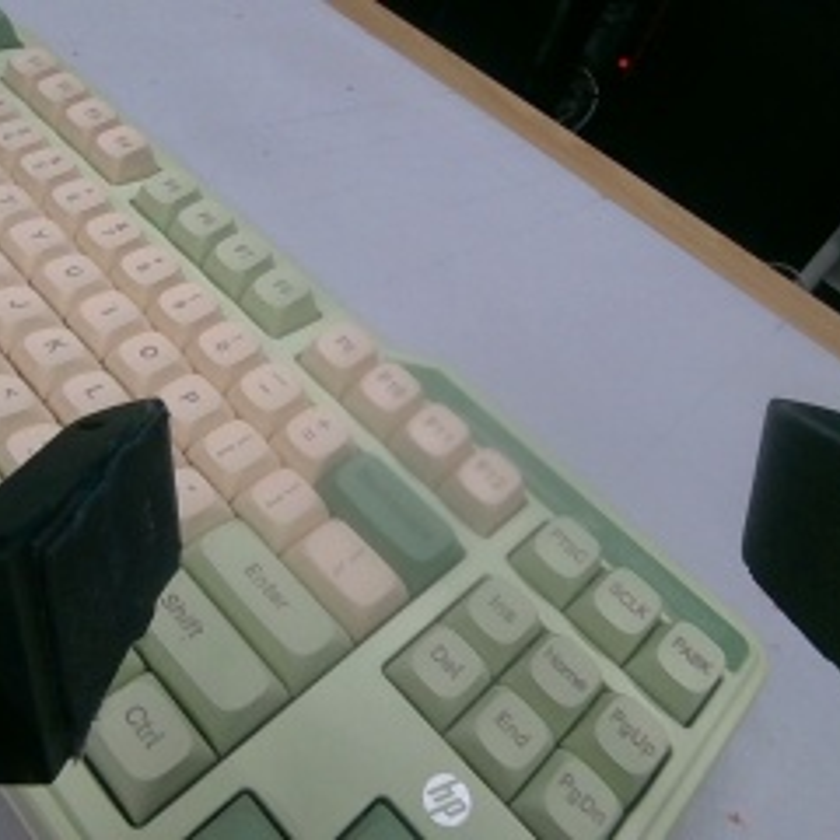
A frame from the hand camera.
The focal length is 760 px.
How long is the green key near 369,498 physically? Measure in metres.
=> 0.036 m
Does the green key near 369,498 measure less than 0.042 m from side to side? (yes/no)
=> yes
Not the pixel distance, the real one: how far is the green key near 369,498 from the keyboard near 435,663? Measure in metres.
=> 0.043 m
